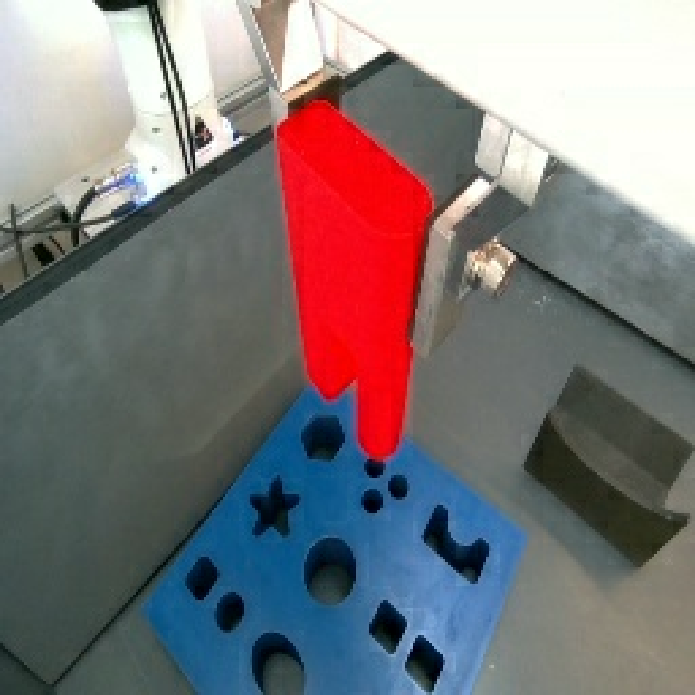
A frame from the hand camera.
Order the spot at pixel (498, 218) and the spot at pixel (335, 104) by distance to the camera: which is closest?
Answer:
The spot at pixel (498, 218), it seems.
how far away is the spot at pixel (134, 574) from the camera in this shot
Answer:
Approximately 38.3 cm.
The spot at pixel (39, 335) vs the spot at pixel (218, 318): is the first one farther from the camera?
Answer:
No.
How far into the scene is the spot at pixel (294, 530), counting from the camera?
Answer:
About 36.5 cm.
Estimate the distance from the camera to the spot at pixel (644, 642).
Answer:
The depth is 36.0 cm.
